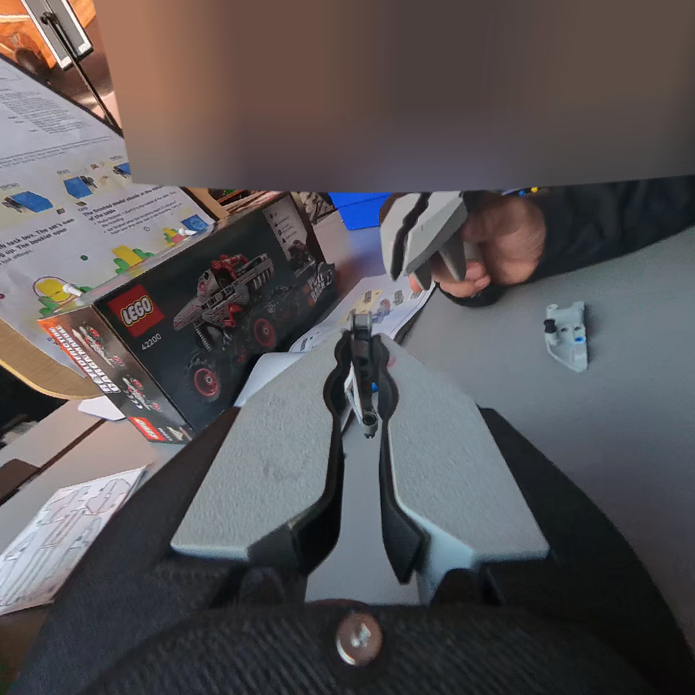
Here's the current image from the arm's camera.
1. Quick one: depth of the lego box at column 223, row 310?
Around 35.7 centimeters.
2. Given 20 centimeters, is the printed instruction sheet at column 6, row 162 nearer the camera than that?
nope
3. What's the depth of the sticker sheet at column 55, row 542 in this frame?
Approximately 29.8 centimeters.
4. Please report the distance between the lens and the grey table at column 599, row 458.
Looks like 18.0 centimeters.
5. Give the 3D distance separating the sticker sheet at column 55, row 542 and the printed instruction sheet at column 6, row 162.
About 39.6 centimeters, straight-line.
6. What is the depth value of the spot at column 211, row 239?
About 35.4 centimeters.
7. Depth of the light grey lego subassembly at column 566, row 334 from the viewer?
Somewhere near 26.4 centimeters.
